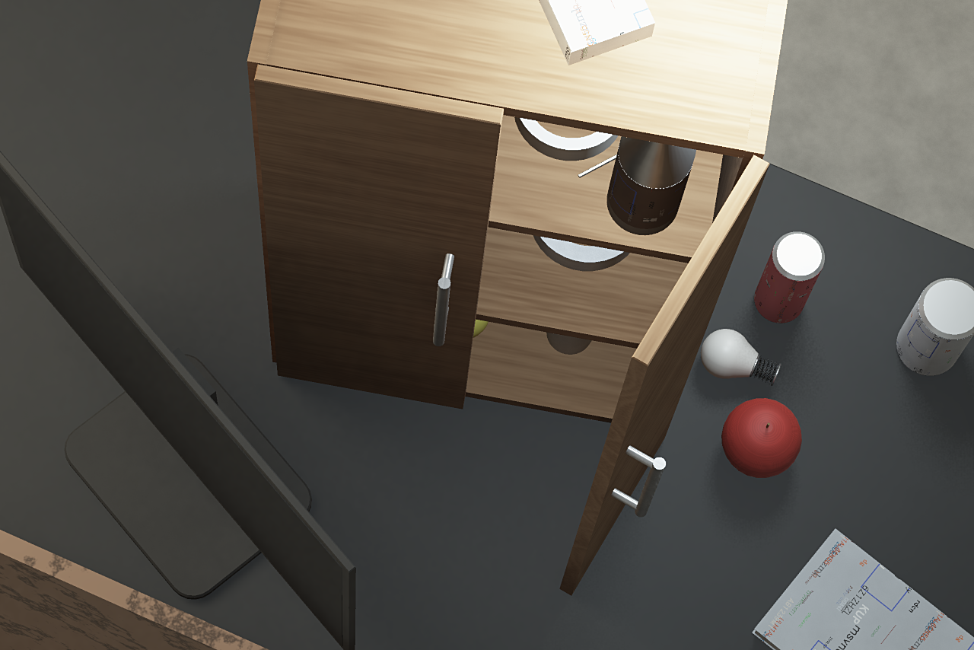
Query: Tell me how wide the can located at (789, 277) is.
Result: 0.05 m.
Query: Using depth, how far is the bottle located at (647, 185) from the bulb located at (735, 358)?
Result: 0.56 m.
